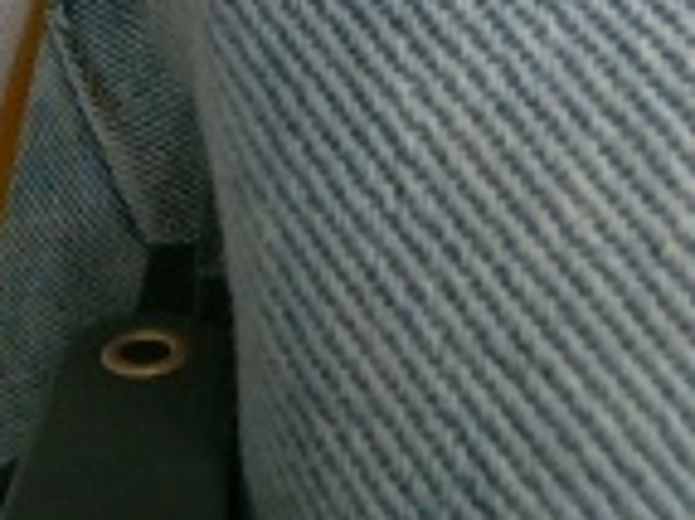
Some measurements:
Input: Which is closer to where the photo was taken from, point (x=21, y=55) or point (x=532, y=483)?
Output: point (x=532, y=483)
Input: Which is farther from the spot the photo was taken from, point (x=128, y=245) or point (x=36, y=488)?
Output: point (x=128, y=245)
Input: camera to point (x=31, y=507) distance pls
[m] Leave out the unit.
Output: 0.066
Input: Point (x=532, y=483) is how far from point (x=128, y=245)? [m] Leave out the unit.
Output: 0.052
